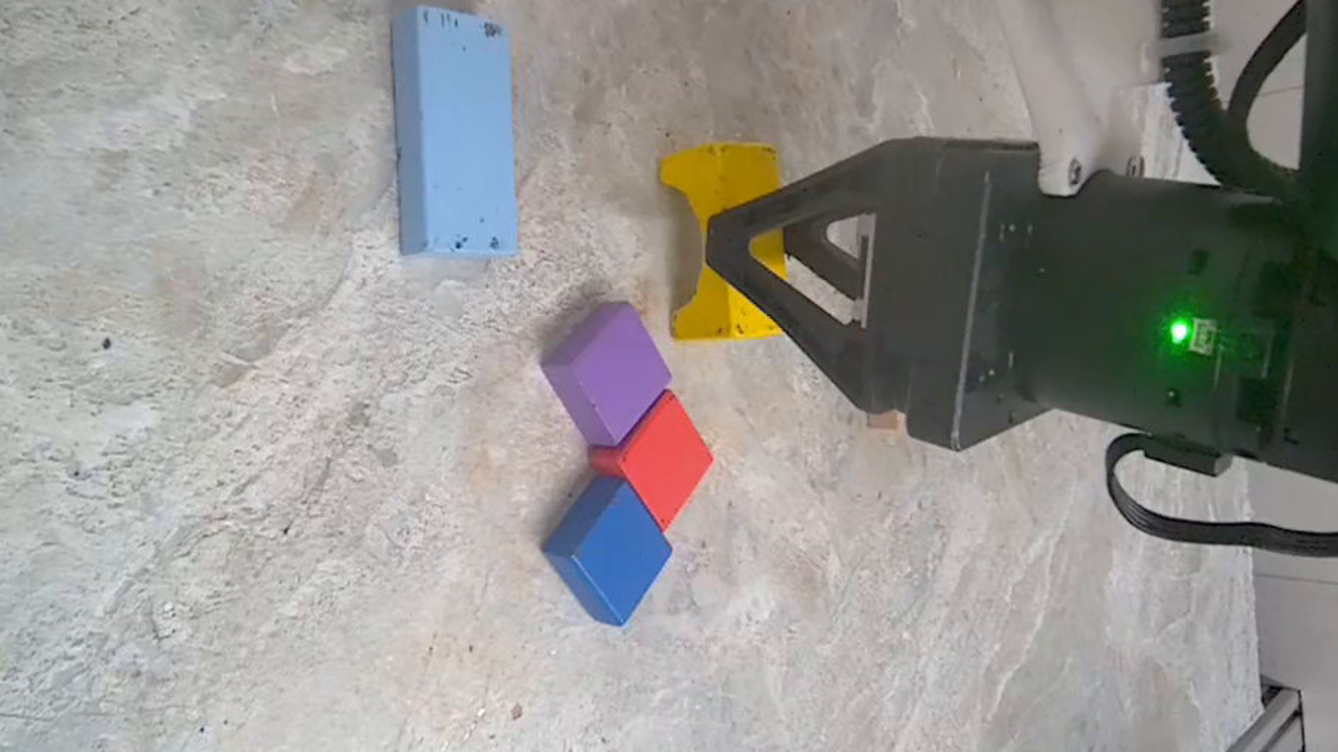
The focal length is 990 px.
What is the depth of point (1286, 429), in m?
0.206
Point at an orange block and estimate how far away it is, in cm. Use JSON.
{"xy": [663, 456], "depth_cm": 31.1}
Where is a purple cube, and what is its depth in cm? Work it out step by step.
Position in the image: (604, 370)
Endpoints: (580, 326), (639, 421)
Span in pixels = √((639 - 580)² + (421 - 326)²) = 112 px
True span ≈ 3.3 cm
Distance = focal length · true span / span in pixels = 990 · 3.3 / 112 = 29.2 cm
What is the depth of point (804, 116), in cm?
38.4
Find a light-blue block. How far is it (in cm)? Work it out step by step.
Position in the image: (447, 48)
Endpoints: (398, 134), (510, 129)
Span in pixels = √((510 - 398)² + (134 - 129)²) = 112 px
True span ≈ 3.0 cm
Distance = focal length · true span / span in pixels = 990 · 3.0 / 112 = 26.5 cm
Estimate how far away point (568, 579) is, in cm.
29.5
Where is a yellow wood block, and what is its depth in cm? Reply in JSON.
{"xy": [714, 172], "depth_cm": 33.3}
